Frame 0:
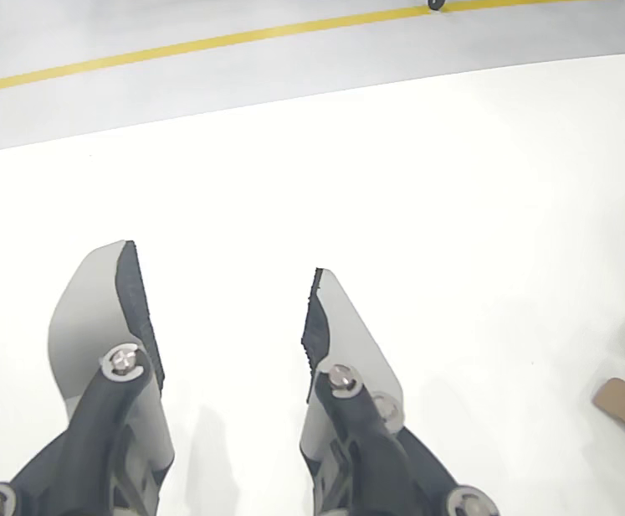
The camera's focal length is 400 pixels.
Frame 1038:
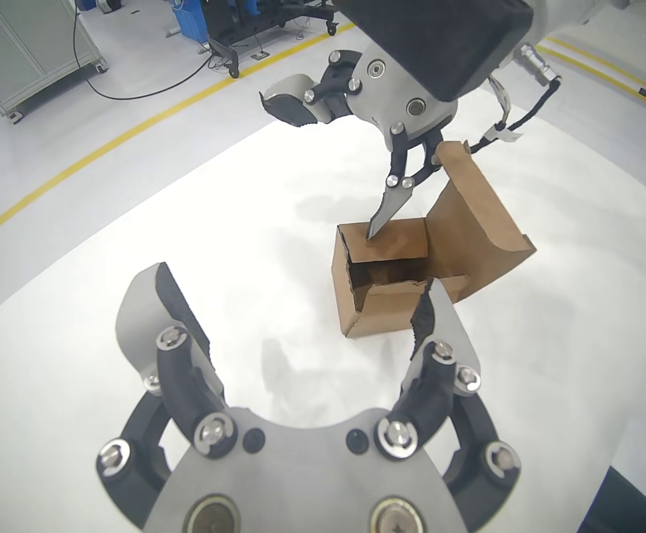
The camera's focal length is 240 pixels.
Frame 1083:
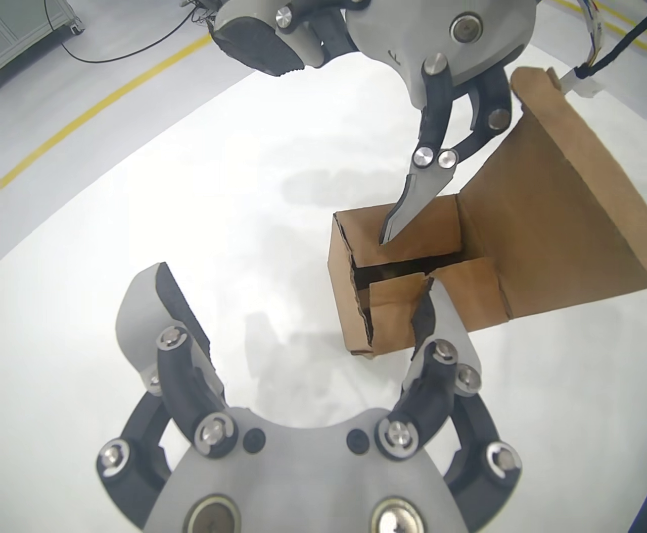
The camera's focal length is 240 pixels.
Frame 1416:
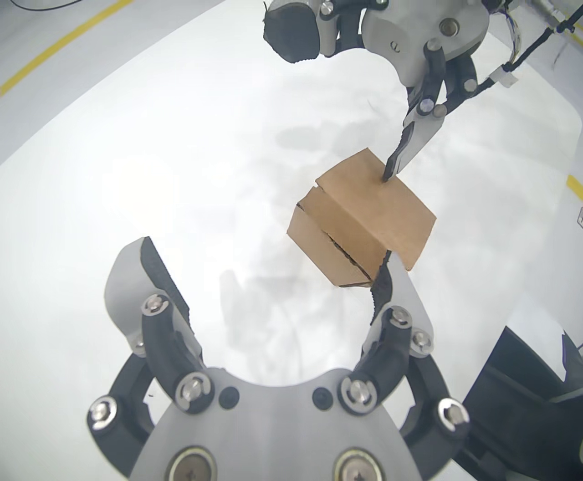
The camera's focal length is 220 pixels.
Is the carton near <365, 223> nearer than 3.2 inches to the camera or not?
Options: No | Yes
No

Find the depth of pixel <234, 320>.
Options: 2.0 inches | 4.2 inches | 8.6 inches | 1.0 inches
8.6 inches

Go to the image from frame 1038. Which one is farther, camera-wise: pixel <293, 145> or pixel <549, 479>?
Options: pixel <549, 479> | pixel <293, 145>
pixel <293, 145>

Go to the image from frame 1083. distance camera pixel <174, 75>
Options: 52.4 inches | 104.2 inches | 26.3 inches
52.4 inches

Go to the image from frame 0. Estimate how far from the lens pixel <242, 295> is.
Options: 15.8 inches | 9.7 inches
9.7 inches

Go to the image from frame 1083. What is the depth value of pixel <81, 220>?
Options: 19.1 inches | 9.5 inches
9.5 inches

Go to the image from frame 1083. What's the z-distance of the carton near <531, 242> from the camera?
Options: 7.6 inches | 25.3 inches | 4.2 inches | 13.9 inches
4.2 inches

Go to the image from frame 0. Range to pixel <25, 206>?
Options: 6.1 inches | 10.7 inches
10.7 inches

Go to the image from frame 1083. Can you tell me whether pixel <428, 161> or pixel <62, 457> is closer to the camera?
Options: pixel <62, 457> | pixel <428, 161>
pixel <428, 161>

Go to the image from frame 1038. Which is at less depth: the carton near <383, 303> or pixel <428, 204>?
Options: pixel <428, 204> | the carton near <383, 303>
the carton near <383, 303>

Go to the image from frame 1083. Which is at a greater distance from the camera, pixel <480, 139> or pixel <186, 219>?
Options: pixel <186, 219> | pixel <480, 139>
pixel <186, 219>

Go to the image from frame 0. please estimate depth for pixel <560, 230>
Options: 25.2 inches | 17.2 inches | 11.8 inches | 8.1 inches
11.8 inches

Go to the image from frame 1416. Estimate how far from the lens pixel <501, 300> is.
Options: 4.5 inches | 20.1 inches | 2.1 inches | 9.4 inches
9.4 inches

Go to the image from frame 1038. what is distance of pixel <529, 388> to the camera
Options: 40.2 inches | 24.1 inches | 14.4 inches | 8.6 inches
8.6 inches

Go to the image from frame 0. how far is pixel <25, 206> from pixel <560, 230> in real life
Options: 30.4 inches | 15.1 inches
15.1 inches

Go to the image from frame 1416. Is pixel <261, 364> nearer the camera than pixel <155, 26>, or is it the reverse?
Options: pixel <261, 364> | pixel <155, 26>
pixel <261, 364>

